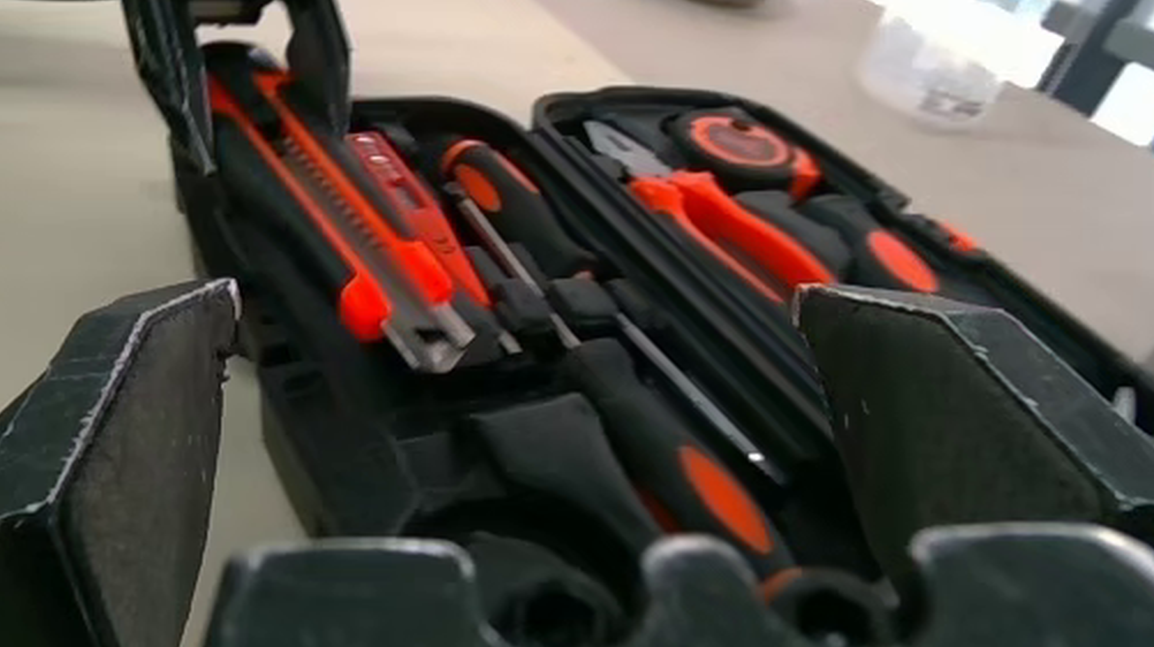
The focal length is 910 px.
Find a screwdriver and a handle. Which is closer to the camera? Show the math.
Screwdriver: at (666, 461), depth ~ 22.8 cm
Handle: at (494, 183), depth ~ 32.9 cm
Comparison: 22.8 < 32.9
Answer: screwdriver
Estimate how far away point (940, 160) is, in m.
0.55
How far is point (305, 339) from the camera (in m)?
0.24
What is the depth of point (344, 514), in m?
0.20
